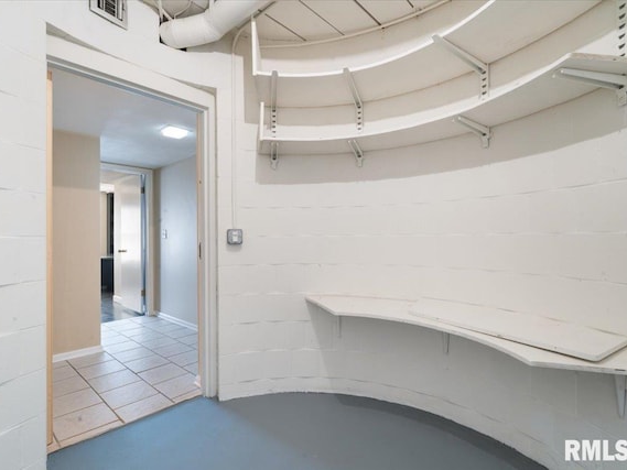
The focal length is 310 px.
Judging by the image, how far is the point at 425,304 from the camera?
1848 mm

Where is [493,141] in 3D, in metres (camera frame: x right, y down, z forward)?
(0.99, -0.52, 1.74)

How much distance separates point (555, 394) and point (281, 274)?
5.28 feet

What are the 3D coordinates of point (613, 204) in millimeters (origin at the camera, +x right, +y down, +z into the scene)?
(1222, -126, 1309)

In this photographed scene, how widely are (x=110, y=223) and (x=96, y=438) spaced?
22.8 ft

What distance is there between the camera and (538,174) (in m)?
1.57

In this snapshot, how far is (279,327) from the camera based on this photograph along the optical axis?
2.19m

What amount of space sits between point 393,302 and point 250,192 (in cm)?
121

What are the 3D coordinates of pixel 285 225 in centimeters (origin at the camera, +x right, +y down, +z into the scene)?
(-20, -7, 220)

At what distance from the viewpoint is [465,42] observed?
5.09 ft

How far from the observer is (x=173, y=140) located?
130 inches

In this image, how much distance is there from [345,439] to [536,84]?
197 centimetres

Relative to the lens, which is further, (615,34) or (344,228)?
(344,228)

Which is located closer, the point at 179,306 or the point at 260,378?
the point at 260,378

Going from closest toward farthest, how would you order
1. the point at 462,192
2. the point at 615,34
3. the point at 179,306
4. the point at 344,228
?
1. the point at 615,34
2. the point at 462,192
3. the point at 344,228
4. the point at 179,306

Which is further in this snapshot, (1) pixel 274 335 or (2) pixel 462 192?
(1) pixel 274 335

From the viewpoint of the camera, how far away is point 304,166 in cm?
222

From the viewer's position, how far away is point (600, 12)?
52.3 inches

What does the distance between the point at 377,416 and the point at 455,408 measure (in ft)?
1.53

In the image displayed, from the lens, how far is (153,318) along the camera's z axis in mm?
4381

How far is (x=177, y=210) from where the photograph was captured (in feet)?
13.5

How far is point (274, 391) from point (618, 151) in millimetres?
2269

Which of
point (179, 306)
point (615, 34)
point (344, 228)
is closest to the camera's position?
point (615, 34)
